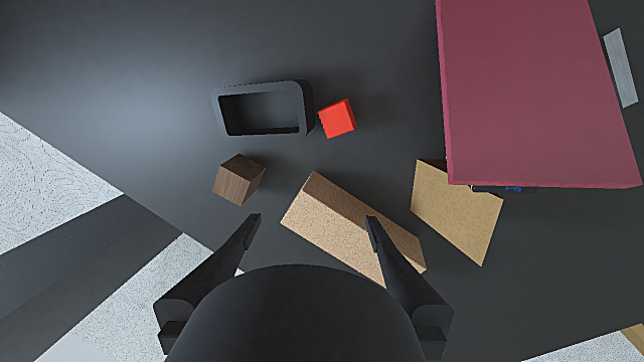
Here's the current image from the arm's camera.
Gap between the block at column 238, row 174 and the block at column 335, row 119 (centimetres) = 11.8
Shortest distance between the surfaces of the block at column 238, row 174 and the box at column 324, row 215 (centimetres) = 6.1
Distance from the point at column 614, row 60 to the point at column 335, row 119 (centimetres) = 26.6
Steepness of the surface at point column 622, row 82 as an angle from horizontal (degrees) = 1
